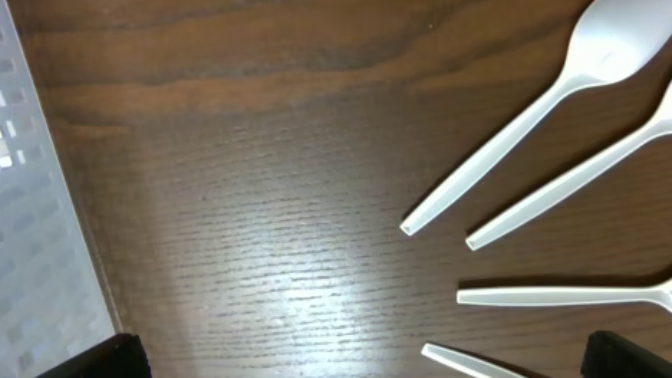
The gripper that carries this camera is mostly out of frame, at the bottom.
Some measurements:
remaining fingertip advance to the white spoon near (626, 23)	0.142 meters
the white spoon near (626, 23) horizontal side vs hand	right
the white spoon near (626, 23) up/down from approach axis (gripper frame)	0.057 meters up
